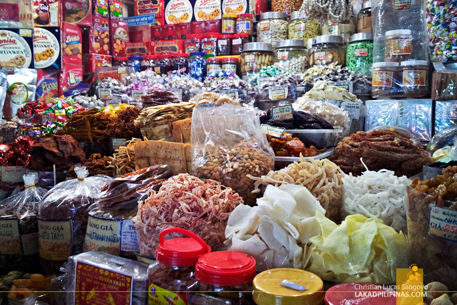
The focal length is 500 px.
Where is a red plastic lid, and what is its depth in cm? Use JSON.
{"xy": [225, 268], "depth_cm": 97.0}
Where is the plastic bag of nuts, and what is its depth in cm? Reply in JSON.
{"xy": [230, 148], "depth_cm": 142.5}
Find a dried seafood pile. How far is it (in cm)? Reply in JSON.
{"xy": [379, 153], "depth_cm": 146.8}
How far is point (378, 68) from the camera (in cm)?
220.2
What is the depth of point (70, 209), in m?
1.43
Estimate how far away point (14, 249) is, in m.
1.52
